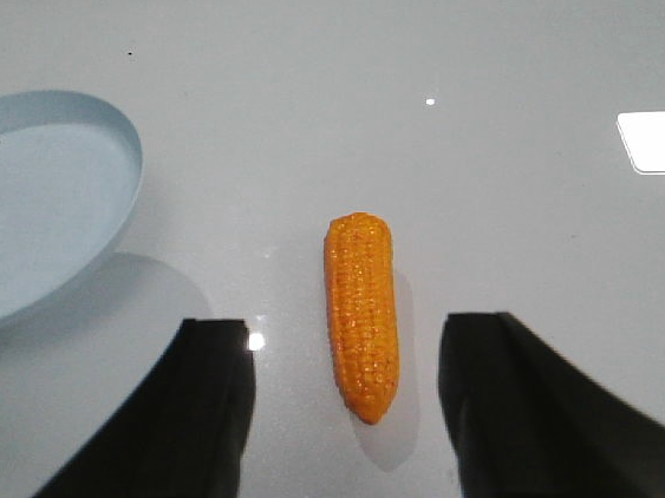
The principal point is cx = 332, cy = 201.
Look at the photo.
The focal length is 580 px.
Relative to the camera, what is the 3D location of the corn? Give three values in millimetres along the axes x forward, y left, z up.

(373, -17, -24)

